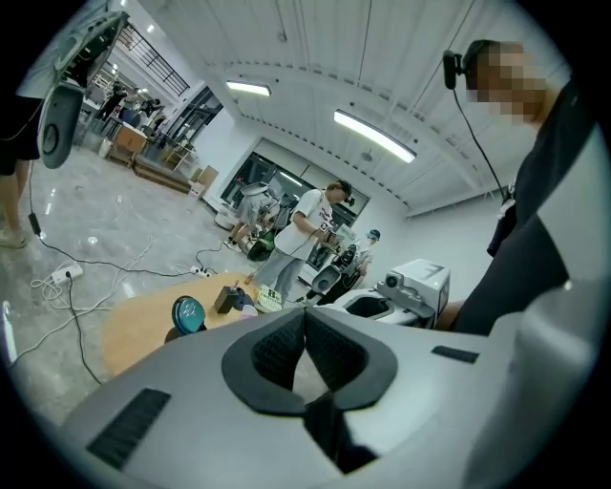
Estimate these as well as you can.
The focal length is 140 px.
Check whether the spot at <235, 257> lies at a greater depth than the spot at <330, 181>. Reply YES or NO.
NO
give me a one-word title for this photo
workshop
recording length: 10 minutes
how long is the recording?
10 minutes
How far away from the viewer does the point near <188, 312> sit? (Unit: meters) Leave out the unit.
0.24
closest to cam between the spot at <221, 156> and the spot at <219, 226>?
spot at <219, 226>
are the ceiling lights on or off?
they're switched on
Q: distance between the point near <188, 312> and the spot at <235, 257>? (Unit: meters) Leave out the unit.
2.21
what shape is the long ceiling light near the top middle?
it's a long, thin rectangle.
